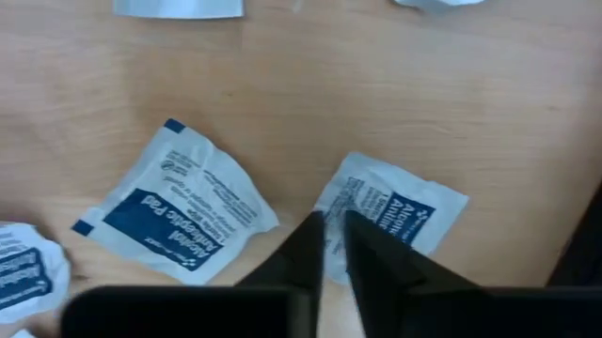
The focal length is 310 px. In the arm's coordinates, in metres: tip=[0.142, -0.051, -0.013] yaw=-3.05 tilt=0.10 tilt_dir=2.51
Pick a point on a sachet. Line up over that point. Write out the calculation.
Sachet: pixel (347, 192)
Spot straight below the gripper: (331, 219)
Error right in the picture ≈ 0.005 m
Error up in the picture ≈ 0.012 m
Picture right, in the arm's axes = (cos(yaw), sin(yaw)) = (cos(-3.05), sin(-3.05)) = (-0.996, -0.091)
Picture up, in the arm's axes = (-sin(yaw), cos(yaw)) = (0.091, -0.996)
Move = error right · picture right + error up · picture up = 0.005 · (-0.996, -0.091) + 0.012 · (0.091, -0.996) = (-0.004, -0.012) m
New position = tip + move = (0.142, -0.051) + (-0.004, -0.012) = (0.138, -0.063) m
Distance to move = √((-0.004)² + (-0.012)²) = 0.013 m
Lined up before the move (within 0.02 m)? 0.013 < 0.02, so yes
